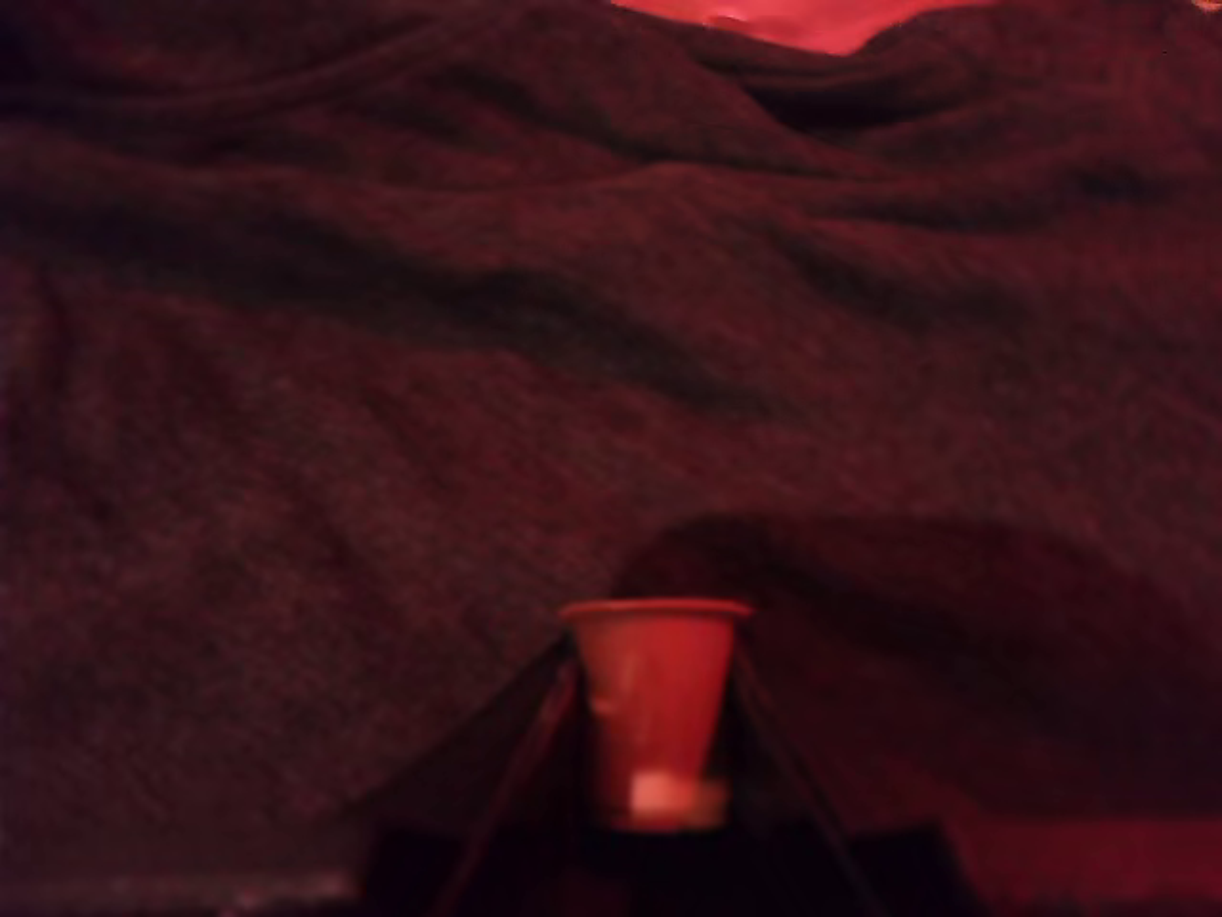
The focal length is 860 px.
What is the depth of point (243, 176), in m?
0.168
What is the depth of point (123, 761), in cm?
11.4
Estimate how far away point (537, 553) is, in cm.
14.3
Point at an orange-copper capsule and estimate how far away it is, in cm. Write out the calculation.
Location: (650, 705)
Endpoints: (656, 598), (656, 831)
Apparent size = 831 - 598 = 233 px
Real size ≈ 2.8 cm
Depth = focal length × real size / apparent size = 860 × 2.8 / 233 = 10.3 cm
